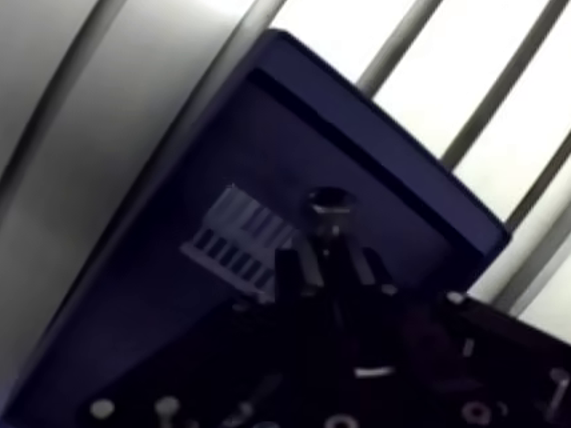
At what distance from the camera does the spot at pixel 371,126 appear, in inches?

Maybe 6.8in.

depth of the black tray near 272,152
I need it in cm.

19.4cm or so.

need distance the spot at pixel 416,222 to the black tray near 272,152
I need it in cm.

Roughly 7.0cm.

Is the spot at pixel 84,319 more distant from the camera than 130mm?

yes

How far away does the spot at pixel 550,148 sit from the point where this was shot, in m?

0.217m.

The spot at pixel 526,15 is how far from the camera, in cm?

19.2cm or so.

